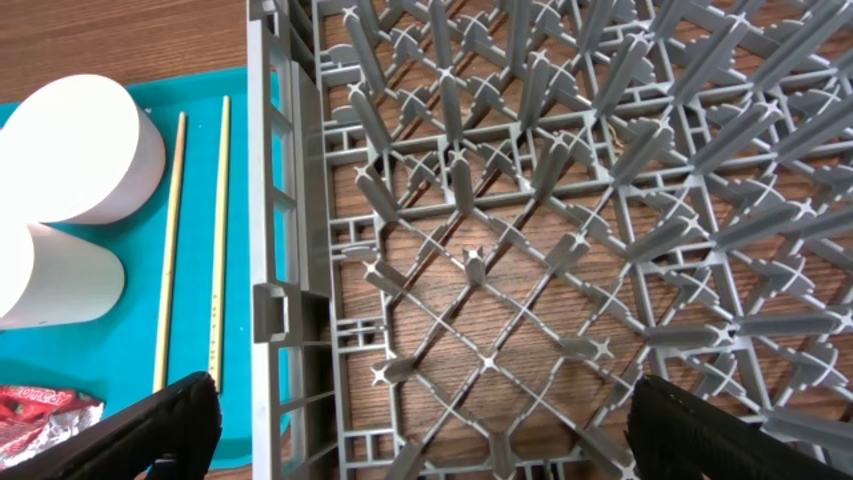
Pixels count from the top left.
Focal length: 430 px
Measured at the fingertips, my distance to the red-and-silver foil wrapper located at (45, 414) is 0.357 m.
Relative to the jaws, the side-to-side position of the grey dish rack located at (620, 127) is 0.137 m to the right.
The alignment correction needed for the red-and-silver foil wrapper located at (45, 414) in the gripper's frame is 0.272 m to the left and 0.172 m down.
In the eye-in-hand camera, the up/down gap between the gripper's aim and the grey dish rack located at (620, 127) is 0.016 m up.
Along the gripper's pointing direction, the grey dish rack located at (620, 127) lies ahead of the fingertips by 0.237 m.
